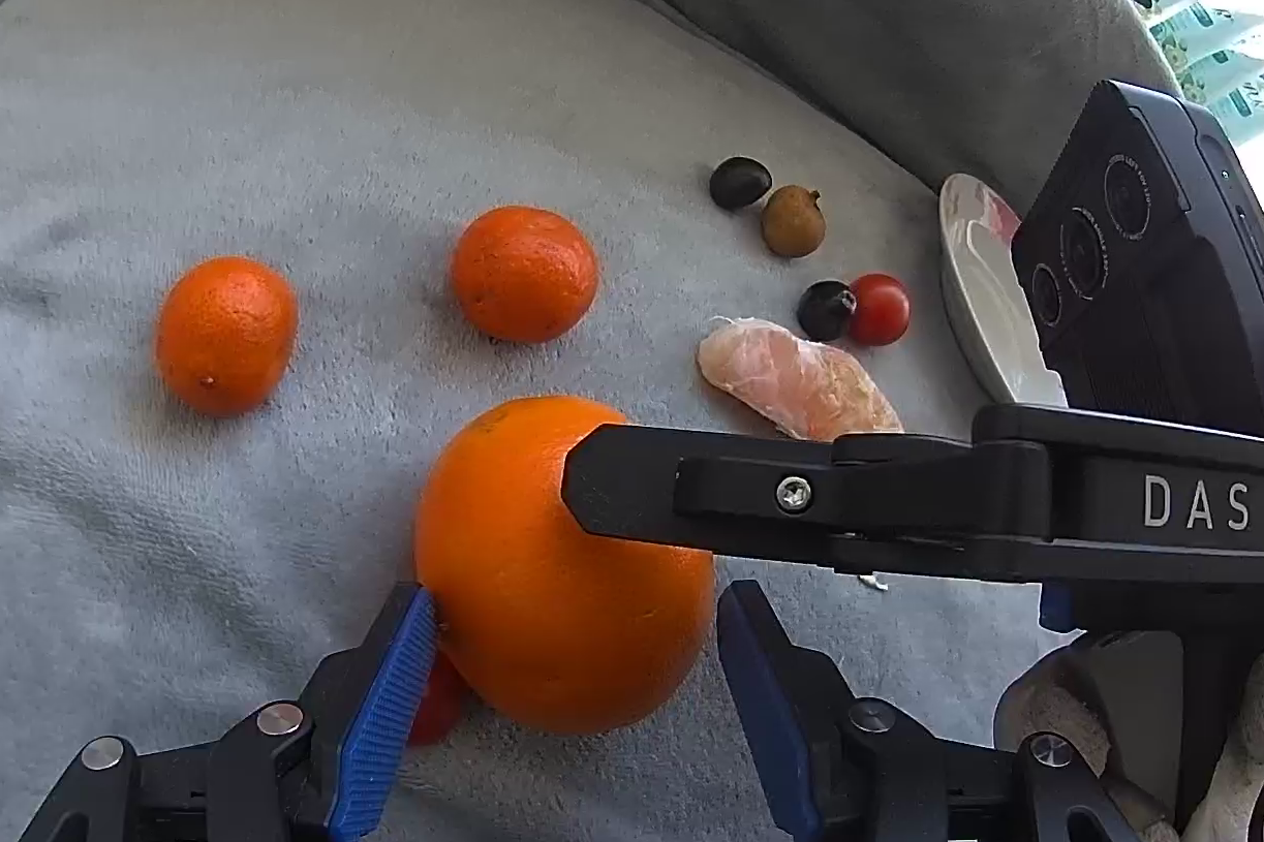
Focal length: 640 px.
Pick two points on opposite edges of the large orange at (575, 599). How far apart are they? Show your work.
Physical span: about 6.9 cm
Edges: (467, 426), (647, 714)
Span in the image = sqrt((647 - 467)^2 + (714 - 426)^2) = 340 px
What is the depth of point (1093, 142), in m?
0.092
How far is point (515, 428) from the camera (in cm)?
12.3
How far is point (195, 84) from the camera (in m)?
0.156
